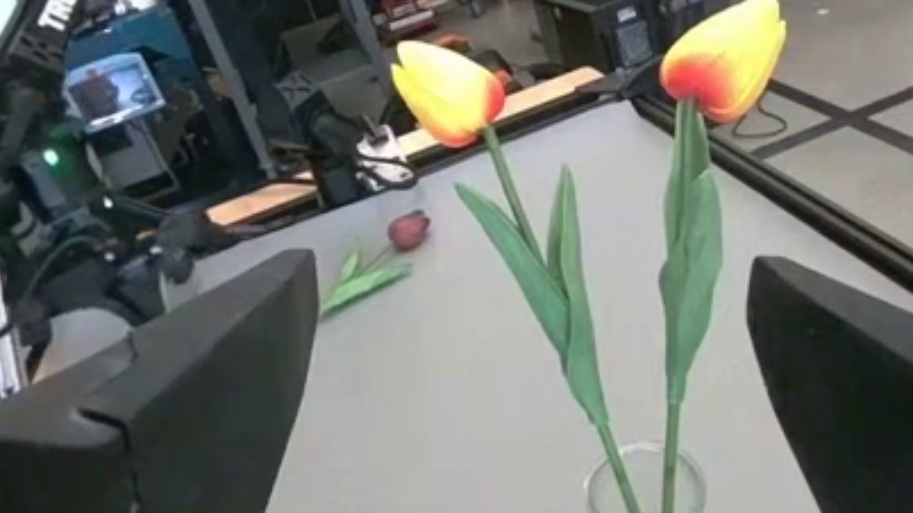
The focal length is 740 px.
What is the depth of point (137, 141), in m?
2.75
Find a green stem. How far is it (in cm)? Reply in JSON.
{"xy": [607, 434], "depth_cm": 29.6}
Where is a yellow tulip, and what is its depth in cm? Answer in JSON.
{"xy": [718, 66], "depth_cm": 23.3}
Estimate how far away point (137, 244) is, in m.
0.65
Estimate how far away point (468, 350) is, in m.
0.59
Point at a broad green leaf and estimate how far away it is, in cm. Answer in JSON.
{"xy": [530, 273], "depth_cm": 28.7}
